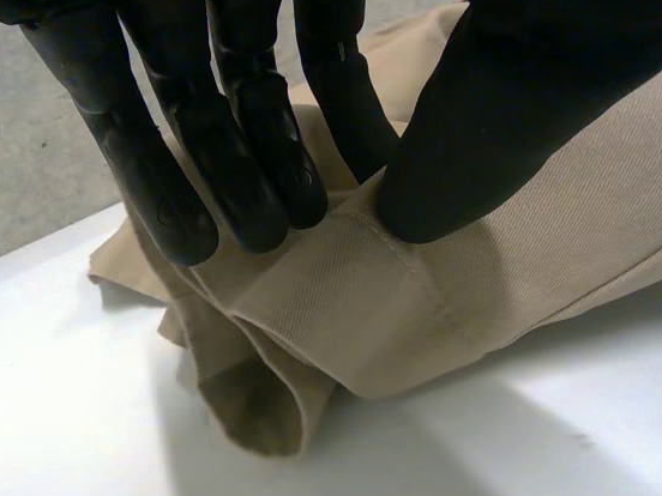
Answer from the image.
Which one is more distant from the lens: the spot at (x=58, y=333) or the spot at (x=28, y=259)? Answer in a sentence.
From the camera's viewpoint, the farther of the spot at (x=58, y=333) and the spot at (x=28, y=259) is the spot at (x=28, y=259).
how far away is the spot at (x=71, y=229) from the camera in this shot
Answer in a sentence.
From the viewpoint of this photo, the spot at (x=71, y=229) is 21.9 inches away.
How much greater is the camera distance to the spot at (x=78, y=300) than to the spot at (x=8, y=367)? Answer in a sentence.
From the viewpoint, the spot at (x=78, y=300) is farther than the spot at (x=8, y=367) by approximately 2.4 inches.
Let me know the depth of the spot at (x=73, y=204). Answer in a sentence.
The spot at (x=73, y=204) sits 23.0 inches from the camera.
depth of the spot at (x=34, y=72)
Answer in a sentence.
From the lens, the spot at (x=34, y=72) is about 21.0 inches away.
